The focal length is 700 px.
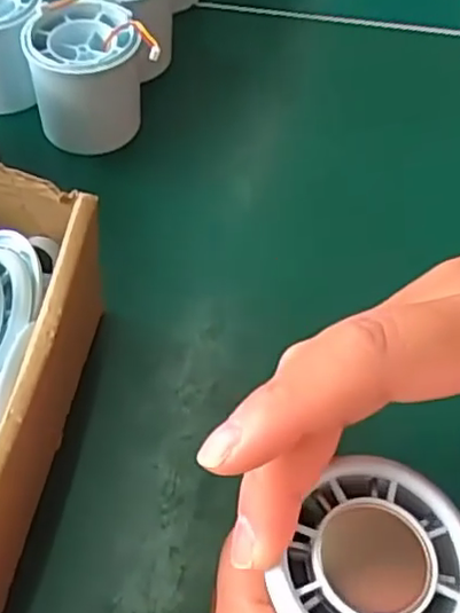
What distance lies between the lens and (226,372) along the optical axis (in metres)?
0.286

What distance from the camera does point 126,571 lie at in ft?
0.782

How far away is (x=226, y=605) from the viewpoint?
0.628 feet

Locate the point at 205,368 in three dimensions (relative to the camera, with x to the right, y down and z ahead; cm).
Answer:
(-1.1, 2.5, 28.6)

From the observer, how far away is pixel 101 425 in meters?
0.266

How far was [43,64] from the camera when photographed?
0.309 metres

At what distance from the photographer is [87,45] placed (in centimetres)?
32.8

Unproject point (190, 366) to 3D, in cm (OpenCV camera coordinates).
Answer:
(-1.7, 2.5, 28.6)

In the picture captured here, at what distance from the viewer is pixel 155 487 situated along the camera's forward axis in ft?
0.839

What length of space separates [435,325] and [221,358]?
0.134m

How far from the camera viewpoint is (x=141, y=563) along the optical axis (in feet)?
0.789

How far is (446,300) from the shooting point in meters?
0.175

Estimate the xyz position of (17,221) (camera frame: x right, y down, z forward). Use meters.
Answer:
(-0.083, -0.033, 0.265)
